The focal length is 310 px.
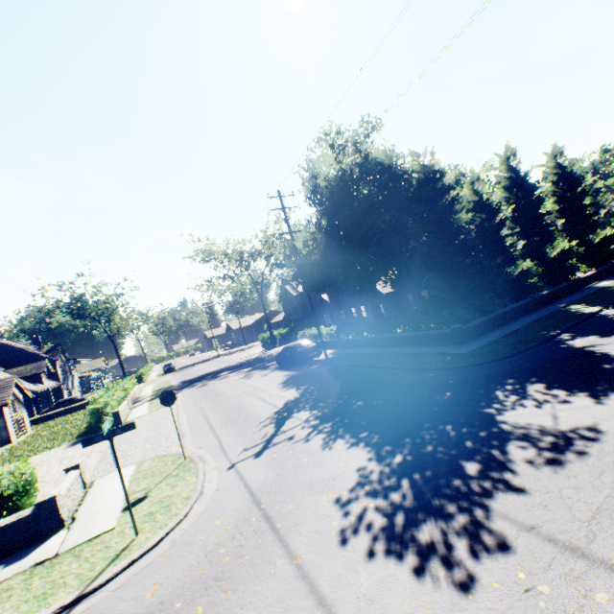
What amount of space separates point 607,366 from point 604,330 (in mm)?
4182

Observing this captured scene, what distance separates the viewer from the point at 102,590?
17.3 ft

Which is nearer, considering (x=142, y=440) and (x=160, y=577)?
(x=160, y=577)

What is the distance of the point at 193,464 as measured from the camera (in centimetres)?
938

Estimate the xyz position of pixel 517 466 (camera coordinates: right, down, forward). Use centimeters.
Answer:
(369, 280, 538)

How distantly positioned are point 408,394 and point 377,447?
11.1 feet

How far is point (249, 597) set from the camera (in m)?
4.29

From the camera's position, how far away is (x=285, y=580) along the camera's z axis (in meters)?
4.39

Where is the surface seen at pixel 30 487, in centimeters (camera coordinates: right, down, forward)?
(-782, 511, 867)

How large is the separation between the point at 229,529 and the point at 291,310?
48050 millimetres

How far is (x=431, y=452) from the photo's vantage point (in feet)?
21.5

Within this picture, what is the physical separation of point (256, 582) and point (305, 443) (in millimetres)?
4336

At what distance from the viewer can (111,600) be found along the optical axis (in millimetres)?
4977

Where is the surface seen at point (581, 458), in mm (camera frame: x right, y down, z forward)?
(4599, 2528, 5137)

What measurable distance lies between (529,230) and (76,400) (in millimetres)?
49201

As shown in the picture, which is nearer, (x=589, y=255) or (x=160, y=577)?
(x=160, y=577)

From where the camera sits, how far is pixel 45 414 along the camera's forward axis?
33188 millimetres

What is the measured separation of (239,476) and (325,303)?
35458 millimetres

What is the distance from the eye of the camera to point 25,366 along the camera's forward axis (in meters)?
38.4

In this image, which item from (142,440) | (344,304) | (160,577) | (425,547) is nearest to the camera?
(425,547)

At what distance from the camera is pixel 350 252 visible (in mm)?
19109

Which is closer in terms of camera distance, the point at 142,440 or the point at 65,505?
the point at 65,505

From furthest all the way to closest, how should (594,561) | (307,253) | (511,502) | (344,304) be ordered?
(344,304) → (307,253) → (511,502) → (594,561)
